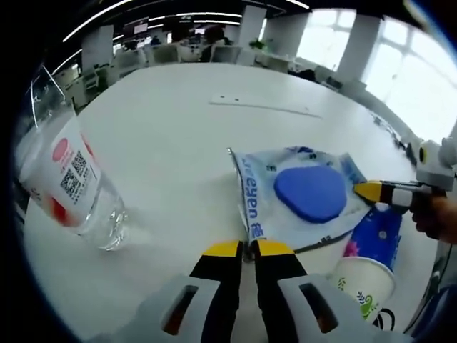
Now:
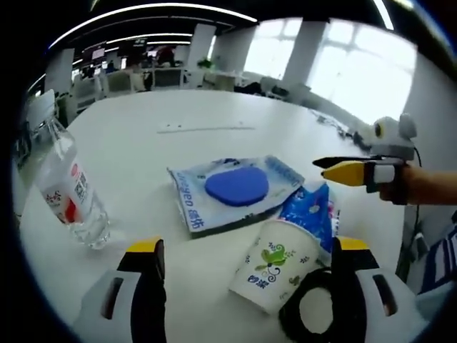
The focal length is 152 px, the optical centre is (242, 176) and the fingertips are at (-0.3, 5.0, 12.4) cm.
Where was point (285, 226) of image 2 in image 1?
[377, 271]
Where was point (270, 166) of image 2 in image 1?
[346, 172]
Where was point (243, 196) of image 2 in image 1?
[319, 208]
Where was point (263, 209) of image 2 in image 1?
[340, 232]
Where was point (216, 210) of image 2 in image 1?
[286, 225]
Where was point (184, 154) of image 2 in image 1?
[244, 134]
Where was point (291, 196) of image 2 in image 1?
[365, 217]
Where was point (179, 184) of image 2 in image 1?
[244, 177]
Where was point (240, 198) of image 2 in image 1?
[316, 210]
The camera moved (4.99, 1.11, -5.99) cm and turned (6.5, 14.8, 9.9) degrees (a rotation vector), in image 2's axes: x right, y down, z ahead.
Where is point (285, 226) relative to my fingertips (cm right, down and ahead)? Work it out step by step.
In image 1: (377, 271)
Lens distortion: too large to triangulate
Estimated depth ~ 13.6 cm
Right of the camera ~ 4.1 cm
Down from the camera ~ 4.8 cm
Offset = (right, down, depth) - fingertips = (4.1, 4.8, 13.6) - (-0.3, 5.0, 12.4) = (4.4, -0.2, 1.2) cm
Between the fingers? maybe
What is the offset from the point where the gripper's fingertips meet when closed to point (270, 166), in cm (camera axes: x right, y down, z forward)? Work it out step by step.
In image 1: (346, 172)
Lens distortion: too large to triangulate
Estimated depth ~ 29.6 cm
Right of the camera = (x - centre x) * depth / focal length = (270 - 242) * 29.6 / 152 = 5.5 cm
Down from the camera = (y - centre y) * depth / focal length = (166 - 176) * 29.6 / 152 = -1.9 cm
Offset = (right, down, depth) - fingertips = (5.5, -1.9, 29.6) - (-0.3, 5.0, 12.4) = (5.8, -6.9, 17.2) cm
Between the fingers? no
